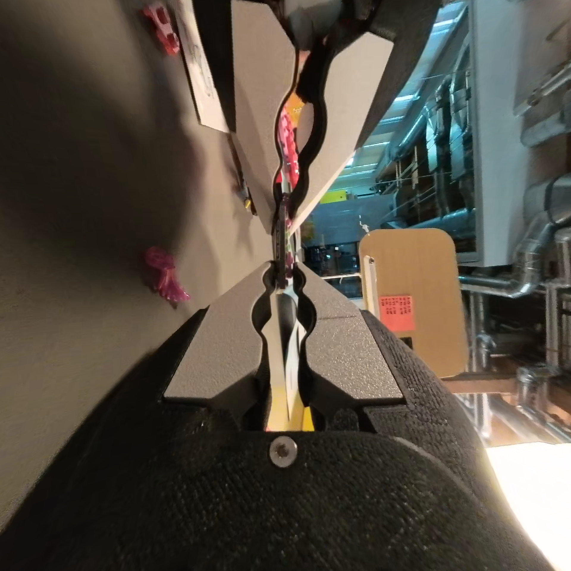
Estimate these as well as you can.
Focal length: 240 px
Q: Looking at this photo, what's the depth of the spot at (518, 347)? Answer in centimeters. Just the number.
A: 285.7
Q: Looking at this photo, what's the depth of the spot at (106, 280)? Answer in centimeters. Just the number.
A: 7.4
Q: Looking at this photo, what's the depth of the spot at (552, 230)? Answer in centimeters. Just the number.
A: 222.9
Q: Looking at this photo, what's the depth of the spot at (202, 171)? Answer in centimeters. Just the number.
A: 14.1
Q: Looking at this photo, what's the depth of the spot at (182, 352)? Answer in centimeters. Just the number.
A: 7.8
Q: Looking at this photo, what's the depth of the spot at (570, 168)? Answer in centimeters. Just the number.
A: 237.7
